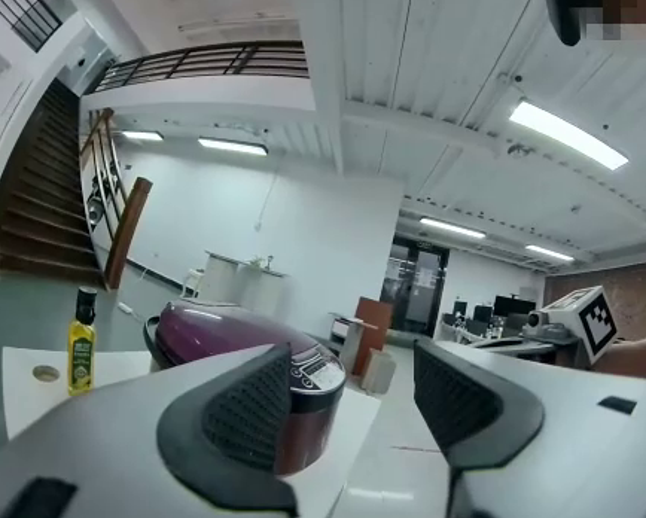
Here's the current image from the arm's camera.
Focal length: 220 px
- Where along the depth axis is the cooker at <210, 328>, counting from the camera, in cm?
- 35.3cm
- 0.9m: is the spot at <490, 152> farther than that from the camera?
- Yes
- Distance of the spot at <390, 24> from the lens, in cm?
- 105.0cm
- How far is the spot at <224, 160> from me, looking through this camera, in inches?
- 139.4in
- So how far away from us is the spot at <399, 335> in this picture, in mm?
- 5184mm
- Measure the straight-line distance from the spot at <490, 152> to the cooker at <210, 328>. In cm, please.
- 257.4cm
